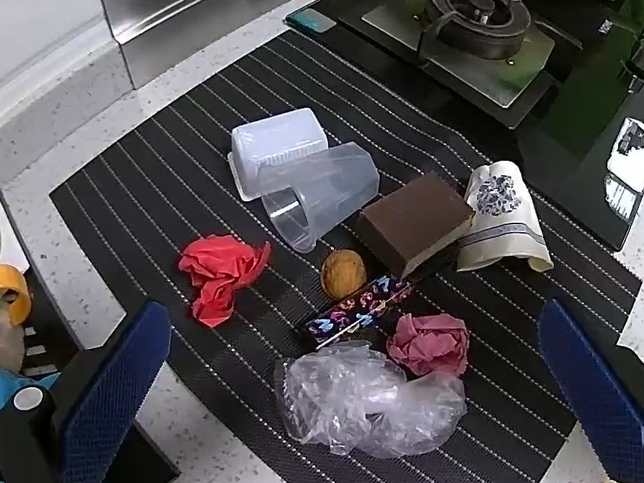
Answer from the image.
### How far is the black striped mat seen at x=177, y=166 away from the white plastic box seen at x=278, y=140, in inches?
approx 3.8 in

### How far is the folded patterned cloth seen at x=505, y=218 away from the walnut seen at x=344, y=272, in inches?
approx 4.9 in

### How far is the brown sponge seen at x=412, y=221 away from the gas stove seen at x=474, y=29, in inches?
approx 9.3 in

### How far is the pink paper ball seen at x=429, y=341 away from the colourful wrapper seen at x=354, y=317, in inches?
approx 2.1 in

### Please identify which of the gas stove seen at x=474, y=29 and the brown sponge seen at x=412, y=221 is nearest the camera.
The brown sponge.

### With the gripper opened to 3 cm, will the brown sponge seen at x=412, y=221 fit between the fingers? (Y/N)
N

